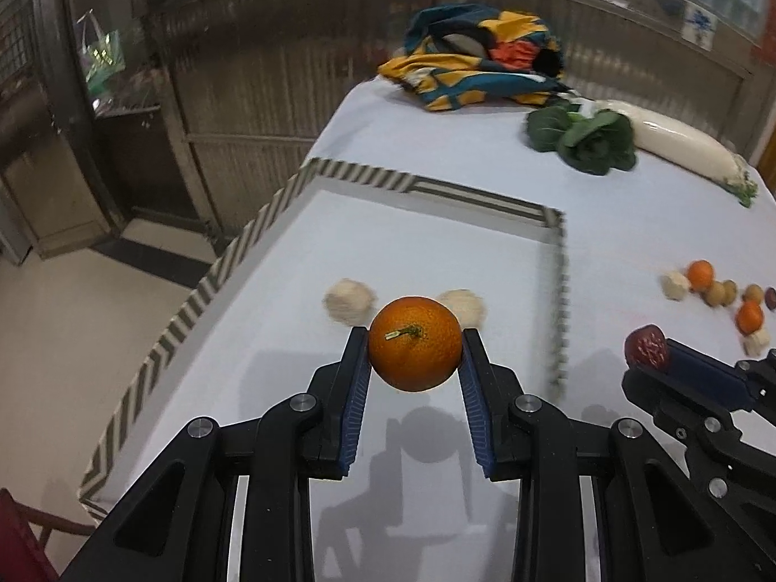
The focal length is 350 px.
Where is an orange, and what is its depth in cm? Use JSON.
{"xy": [416, 343], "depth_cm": 10.1}
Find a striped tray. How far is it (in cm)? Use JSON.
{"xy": [205, 293], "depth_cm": 19.7}
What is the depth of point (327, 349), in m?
0.208
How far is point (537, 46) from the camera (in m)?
0.464
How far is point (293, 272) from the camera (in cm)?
24.9
